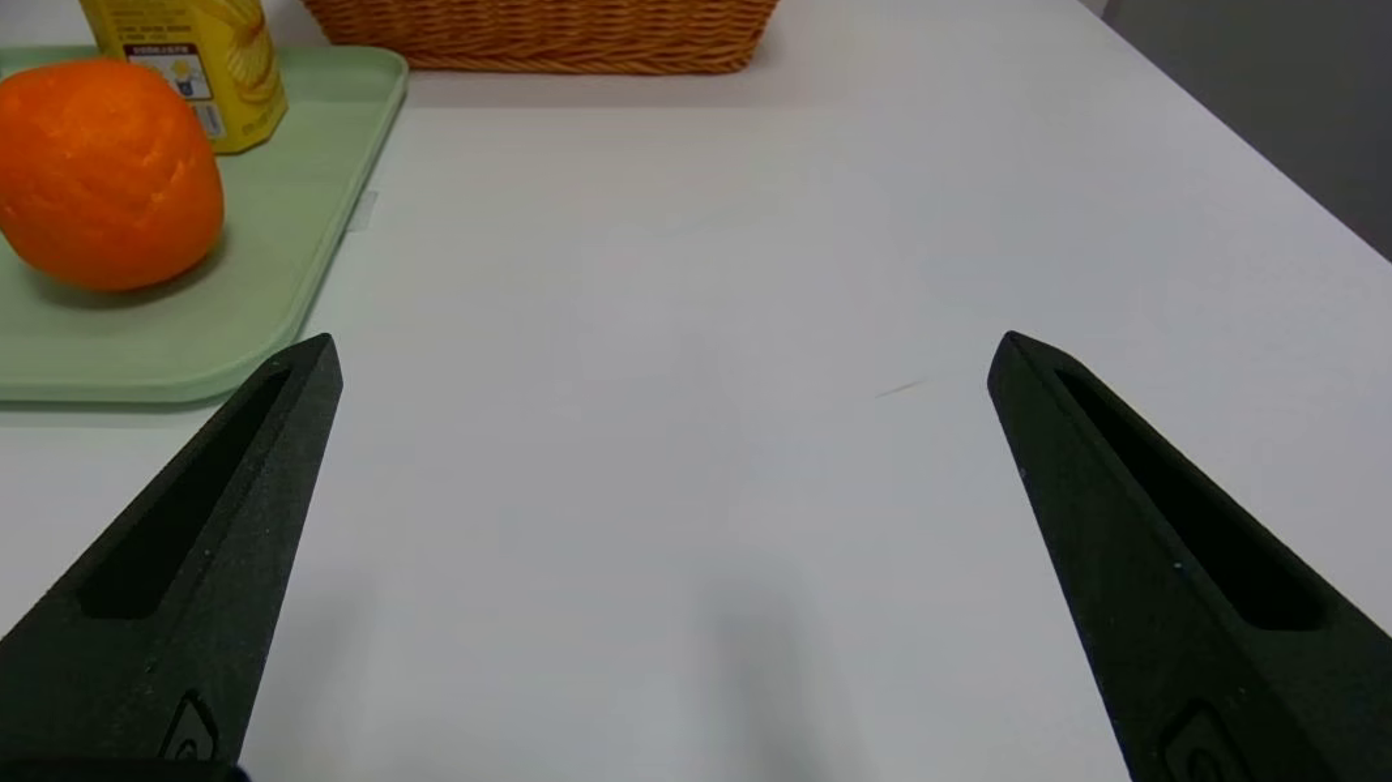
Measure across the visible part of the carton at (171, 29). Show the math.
Physical size ≈ 6.7 cm
Edges: (99, 49), (262, 5)
Size in the image = √((262 - 99)² + (49 - 5)²) = 169 px
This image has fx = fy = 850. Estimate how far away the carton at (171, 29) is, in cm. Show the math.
Depth = focal length · physical size / size in the image = 850 · 6.7 / 169 = 33.7 cm
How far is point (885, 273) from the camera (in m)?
0.307
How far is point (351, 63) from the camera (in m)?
0.432
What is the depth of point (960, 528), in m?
0.224
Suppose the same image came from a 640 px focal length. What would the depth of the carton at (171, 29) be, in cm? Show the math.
Depth = focal length · physical size / size in the image = 640 · 6.7 / 169 = 25.4 cm
